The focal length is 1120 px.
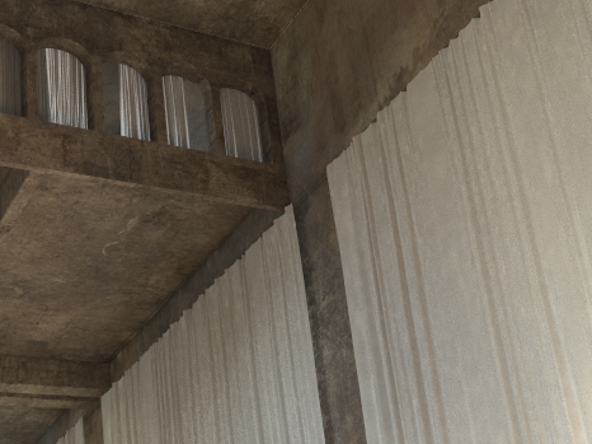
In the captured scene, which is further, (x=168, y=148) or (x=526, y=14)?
(x=168, y=148)

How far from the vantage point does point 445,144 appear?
40.9 feet

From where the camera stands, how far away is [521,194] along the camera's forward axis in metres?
11.2

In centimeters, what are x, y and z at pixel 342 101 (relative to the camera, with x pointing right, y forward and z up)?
(63, 1501, 160)

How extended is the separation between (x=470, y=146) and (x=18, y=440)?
1624 centimetres

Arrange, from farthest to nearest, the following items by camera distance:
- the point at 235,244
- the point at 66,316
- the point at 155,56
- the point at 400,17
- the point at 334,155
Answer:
the point at 66,316
the point at 235,244
the point at 155,56
the point at 334,155
the point at 400,17

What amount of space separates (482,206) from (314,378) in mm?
3848

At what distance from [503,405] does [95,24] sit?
324 inches

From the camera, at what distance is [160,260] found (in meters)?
18.1

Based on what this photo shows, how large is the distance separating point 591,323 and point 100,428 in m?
13.6

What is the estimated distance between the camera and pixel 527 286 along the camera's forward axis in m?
10.8

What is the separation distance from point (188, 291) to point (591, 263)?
977 centimetres

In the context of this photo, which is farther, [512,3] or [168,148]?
[168,148]

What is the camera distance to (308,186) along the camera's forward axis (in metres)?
15.5

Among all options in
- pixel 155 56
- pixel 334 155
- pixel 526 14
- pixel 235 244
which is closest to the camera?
pixel 526 14

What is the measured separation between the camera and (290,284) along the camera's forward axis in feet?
50.0

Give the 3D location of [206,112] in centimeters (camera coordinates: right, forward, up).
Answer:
(-127, 1628, 155)

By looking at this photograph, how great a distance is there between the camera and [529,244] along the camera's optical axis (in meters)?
10.9

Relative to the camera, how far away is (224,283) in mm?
17112

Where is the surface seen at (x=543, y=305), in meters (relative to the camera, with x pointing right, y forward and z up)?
(2.37, 10.56, -0.80)

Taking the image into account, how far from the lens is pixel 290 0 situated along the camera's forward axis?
53.3 feet

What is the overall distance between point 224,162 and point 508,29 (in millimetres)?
5251

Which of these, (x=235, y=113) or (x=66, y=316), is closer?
(x=235, y=113)
